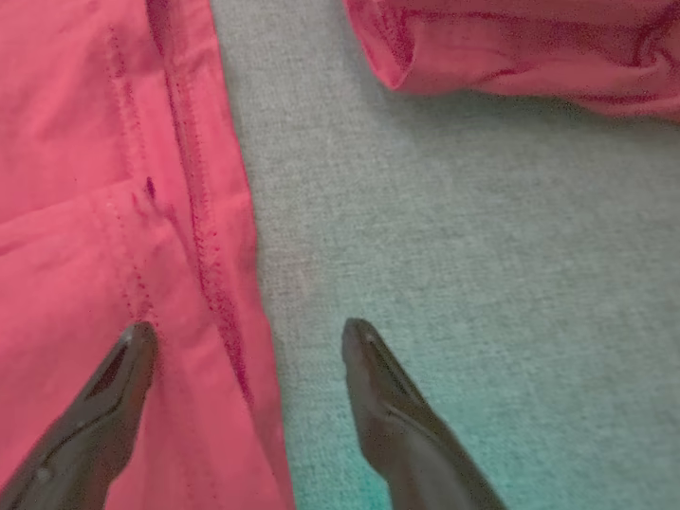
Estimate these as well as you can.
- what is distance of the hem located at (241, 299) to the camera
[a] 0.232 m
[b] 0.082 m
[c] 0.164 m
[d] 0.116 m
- [d] 0.116 m
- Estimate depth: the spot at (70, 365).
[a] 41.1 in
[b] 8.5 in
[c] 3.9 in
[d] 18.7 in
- [c] 3.9 in
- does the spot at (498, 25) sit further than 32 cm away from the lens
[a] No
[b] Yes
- [a] No
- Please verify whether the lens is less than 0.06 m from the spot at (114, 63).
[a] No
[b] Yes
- [a] No
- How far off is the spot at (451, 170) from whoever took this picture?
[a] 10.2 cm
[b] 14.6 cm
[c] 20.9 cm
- [b] 14.6 cm
